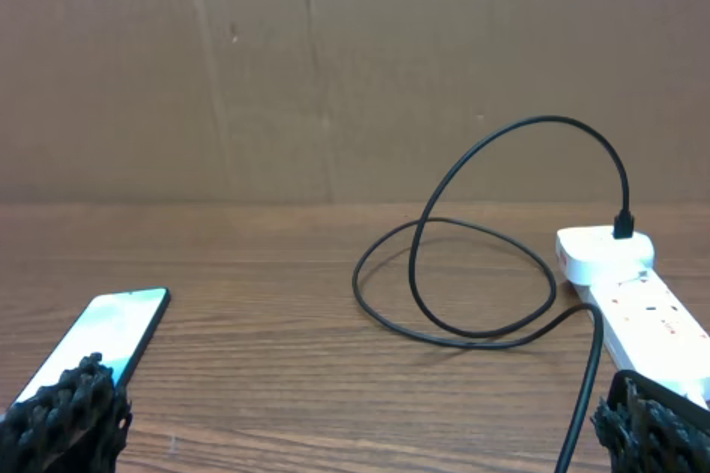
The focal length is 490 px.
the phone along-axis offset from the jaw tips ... 271 millimetres
